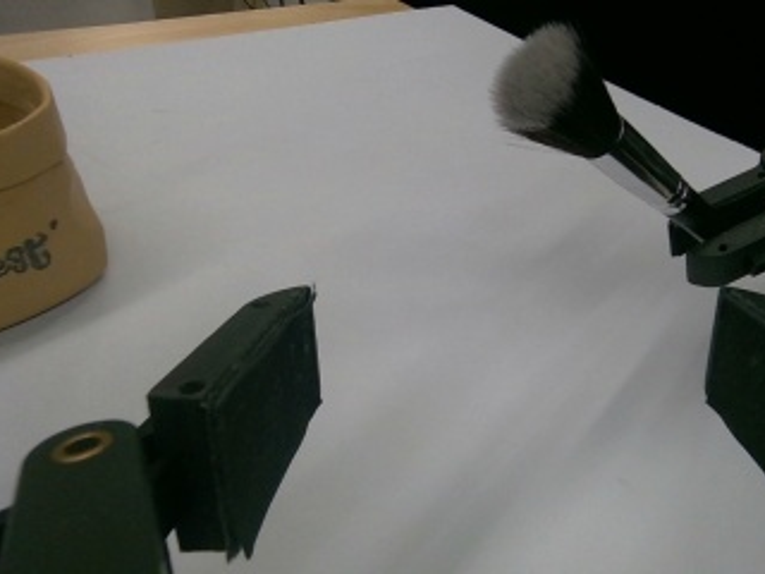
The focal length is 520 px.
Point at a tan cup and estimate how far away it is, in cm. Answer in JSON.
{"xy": [13, 216], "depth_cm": 17.3}
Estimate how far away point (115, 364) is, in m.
0.195
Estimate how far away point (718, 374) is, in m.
0.092
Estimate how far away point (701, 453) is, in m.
0.220
